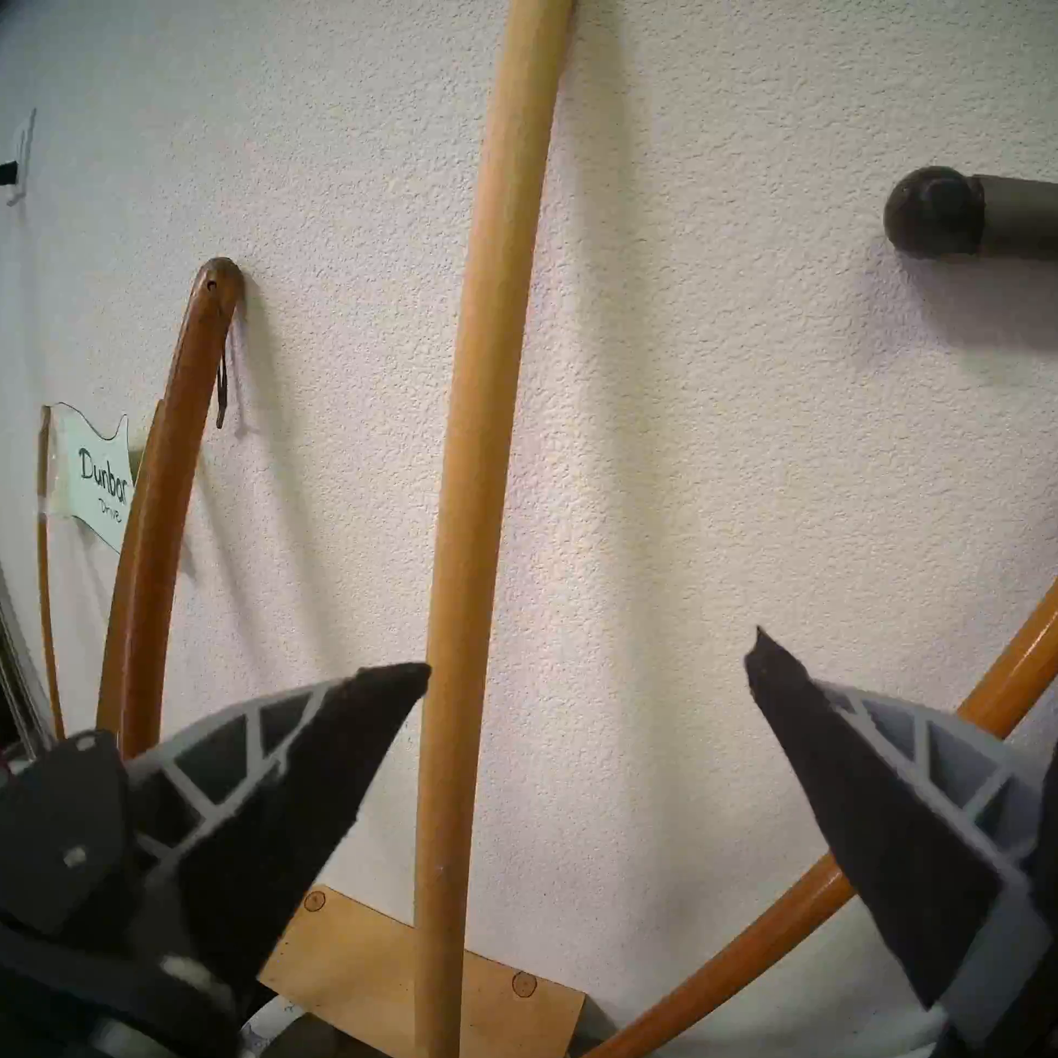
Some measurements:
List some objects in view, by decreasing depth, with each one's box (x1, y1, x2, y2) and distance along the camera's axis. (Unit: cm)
1. white paper sign: [49, 403, 134, 553], 48.8 cm
2. curved wooden cane: [97, 258, 243, 759], 33.6 cm

